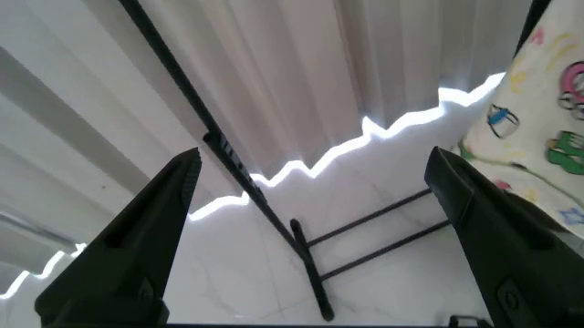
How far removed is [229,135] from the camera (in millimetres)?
1169

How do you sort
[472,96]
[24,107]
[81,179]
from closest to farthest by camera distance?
[24,107] < [81,179] < [472,96]

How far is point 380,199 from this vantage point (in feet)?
3.819

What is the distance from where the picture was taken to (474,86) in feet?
4.280

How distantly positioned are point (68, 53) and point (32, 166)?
0.462m

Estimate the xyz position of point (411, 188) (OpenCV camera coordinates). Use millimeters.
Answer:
(481, 82, 1155)

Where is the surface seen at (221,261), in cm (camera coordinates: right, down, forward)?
(-27.3, 38.1, 119.6)

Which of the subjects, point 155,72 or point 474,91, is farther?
point 474,91

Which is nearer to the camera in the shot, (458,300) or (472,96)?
(458,300)

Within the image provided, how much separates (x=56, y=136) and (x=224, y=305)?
81.6 centimetres

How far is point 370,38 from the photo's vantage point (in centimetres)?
103.0

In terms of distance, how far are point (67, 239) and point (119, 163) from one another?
545mm

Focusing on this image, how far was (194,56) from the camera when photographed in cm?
92.7

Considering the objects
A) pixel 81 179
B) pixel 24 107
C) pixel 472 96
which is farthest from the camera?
pixel 472 96

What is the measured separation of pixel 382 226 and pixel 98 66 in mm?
1068

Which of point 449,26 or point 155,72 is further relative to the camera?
point 449,26

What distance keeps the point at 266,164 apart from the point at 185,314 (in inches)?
26.65

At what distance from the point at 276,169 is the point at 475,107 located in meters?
0.918

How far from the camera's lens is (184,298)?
115.0 cm

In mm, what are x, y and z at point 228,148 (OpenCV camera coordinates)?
(-119, -36, 586)

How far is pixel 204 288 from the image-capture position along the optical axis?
114.9 centimetres

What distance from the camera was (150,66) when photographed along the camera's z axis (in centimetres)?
89.4

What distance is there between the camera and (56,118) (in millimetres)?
914
